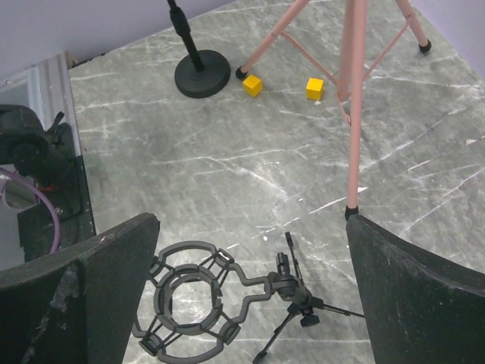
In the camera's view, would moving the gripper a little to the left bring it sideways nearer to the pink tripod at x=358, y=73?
No
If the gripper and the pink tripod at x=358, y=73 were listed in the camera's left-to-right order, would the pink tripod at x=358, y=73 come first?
No
